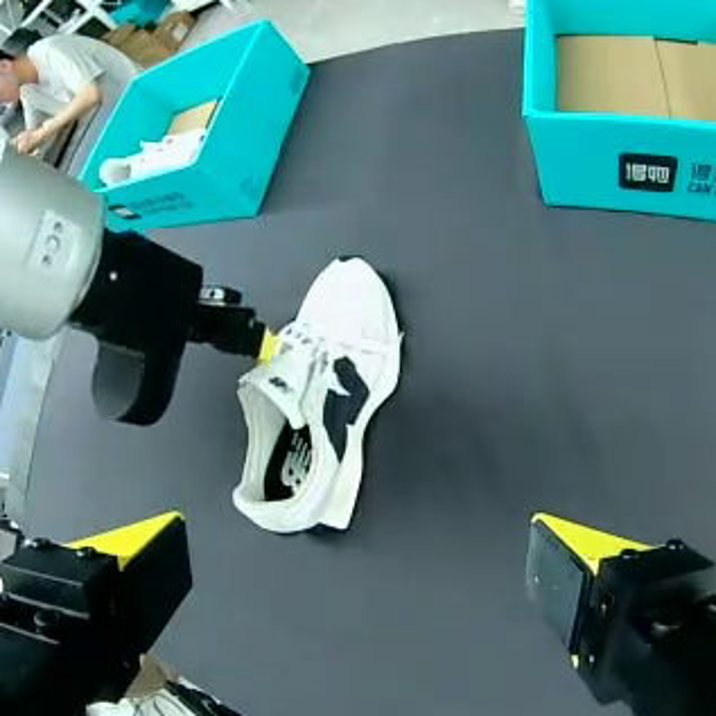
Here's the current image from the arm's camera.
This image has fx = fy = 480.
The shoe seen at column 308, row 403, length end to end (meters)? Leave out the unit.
0.284
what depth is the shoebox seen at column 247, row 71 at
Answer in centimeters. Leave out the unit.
58.5
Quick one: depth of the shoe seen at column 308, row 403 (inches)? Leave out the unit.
16.4
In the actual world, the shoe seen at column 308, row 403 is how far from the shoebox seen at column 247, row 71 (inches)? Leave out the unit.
19.4
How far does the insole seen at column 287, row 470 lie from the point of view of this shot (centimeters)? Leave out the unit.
46.1
